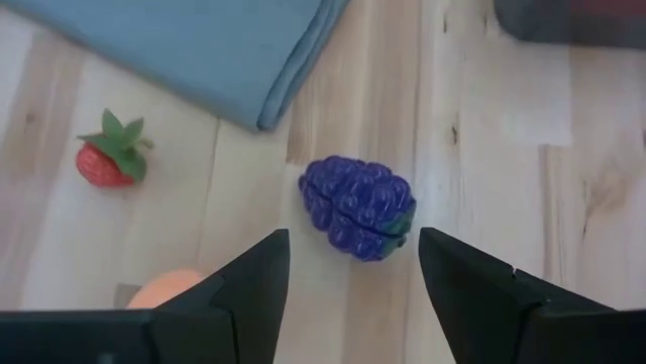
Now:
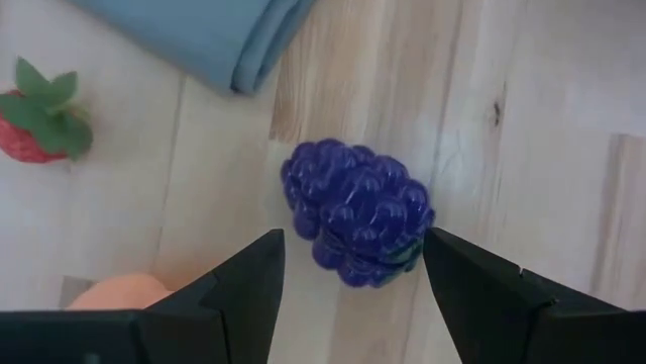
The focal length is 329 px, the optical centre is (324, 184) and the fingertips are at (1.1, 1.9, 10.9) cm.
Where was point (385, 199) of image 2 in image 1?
[378, 187]
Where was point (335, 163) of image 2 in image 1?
[340, 167]
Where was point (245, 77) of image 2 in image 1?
[268, 117]
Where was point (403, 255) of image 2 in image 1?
[395, 227]
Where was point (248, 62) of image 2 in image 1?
[270, 106]
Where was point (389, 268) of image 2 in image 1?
[386, 237]
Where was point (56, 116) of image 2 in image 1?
[127, 151]
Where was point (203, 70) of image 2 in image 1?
[235, 113]
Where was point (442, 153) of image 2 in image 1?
[418, 168]
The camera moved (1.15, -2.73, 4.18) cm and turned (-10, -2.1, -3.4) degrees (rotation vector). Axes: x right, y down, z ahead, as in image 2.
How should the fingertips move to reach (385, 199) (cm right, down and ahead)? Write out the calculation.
Same point in image 1: (378, 187)
Lens distortion: small
With the camera's turn undone = (378, 187) rotated by (10, 2.1, 3.4) degrees = (393, 133)
Disparity in y = 133 − 199 = -66 px
Pixels from centre = 133 − 184 = -51 px
Depth = (focal length × move down − pixels from centre × move ahead) / disparity = (329 × (-2.73) − (-51) × 4.18) / (-66) = (-898.17 − (-213.18)) / (-66) = -684.99 / (-66) = 10.4 cm
Right of the camera = (x − centre x) × depth / focal length = (385 − 324) × 10.4 / 329 = 1.9 cm
Down from the camera = (y − centre y) × depth / focal length = (199 − 184) × 10.4 / 329 = 0.5 cm
From the fingertips = (right, down, depth) − fingertips = (1.9, 0.5, 10.4) − (1.1, 1.9, 10.9) = (0.8, -1.4, -0.5) cm
Would the fingertips close on that exact spot? maybe
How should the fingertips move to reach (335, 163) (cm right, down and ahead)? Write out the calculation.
Same point in image 1: (340, 167)
Lens distortion: small
With the camera's turn undone = (340, 167) rotated by (10, 2.1, 3.4) degrees = (355, 110)
Disparity in y = 110 − 163 = -53 px
Pixels from centre = 110 − 184 = -74 px
Depth = (focal length × move down − pixels from centre × move ahead) / disparity = (329 × (-2.73) − (-74) × 4.18) / (-53) = (-898.17 − (-309.32)) / (-53) = -588.85 / (-53) = 11.1 cm
Right of the camera = (x − centre x) × depth / focal length = (335 − 324) × 11.1 / 329 = 0.4 cm
Down from the camera = (y − centre y) × depth / focal length = (163 − 184) × 11.1 / 329 = -0.7 cm
From the fingertips = (right, down, depth) − fingertips = (0.4, -0.7, 11.1) − (1.1, 1.9, 10.9) = (-0.7, -2.6, 0.2) cm
Would the fingertips close on that exact spot? no
